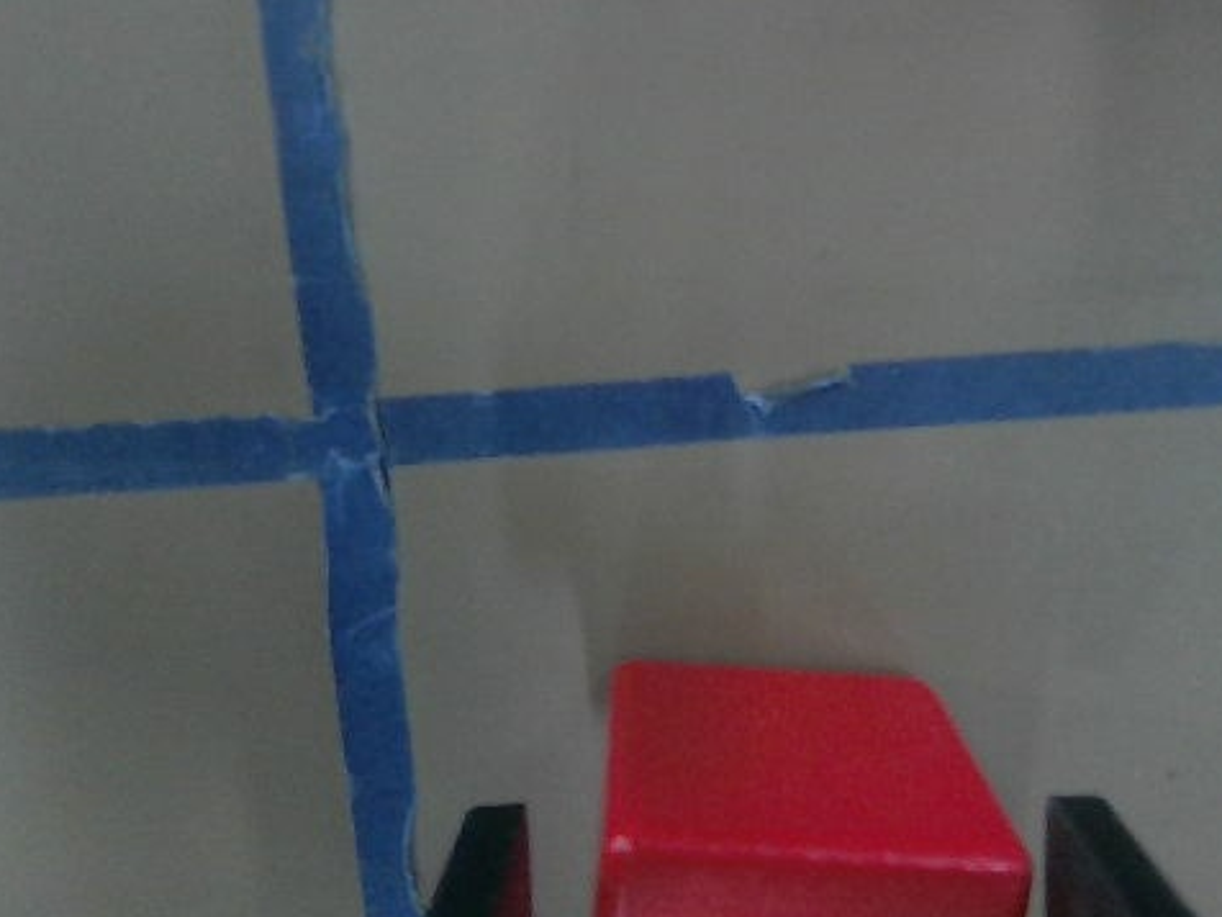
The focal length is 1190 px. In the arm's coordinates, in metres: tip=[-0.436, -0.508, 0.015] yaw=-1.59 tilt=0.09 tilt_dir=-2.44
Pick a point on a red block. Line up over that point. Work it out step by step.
Red block: pixel (817, 879)
Going straight down, the gripper lands at: (782, 855)
Gap right in the image ≈ 0.001 m
Gap up in the image ≈ 0.011 m, after correcting for the viewing angle (in raw pixels, the point is below the landing spot)
Image right, in the arm's axes = (cos(yaw), sin(yaw)) = (cos(-1.59), sin(-1.59)) = (-0.019, -1.000)
Image up, in the arm's axes = (-sin(yaw), cos(yaw)) = (1.000, -0.019)
Move = gap right × image right + gap up × image up = 0.001 × (-0.019, -1.000) + 0.011 × (1.000, -0.019) = (0.011, -0.001) m
Goal = tip + move = (-0.436, -0.508) + (0.011, -0.001) = (-0.425, -0.509) m
Distance to move = √(0.011² + (-0.001)²) = 0.011 m
Lined up to begin with (within 0.02 m)? 0.011 < 0.02, so yes
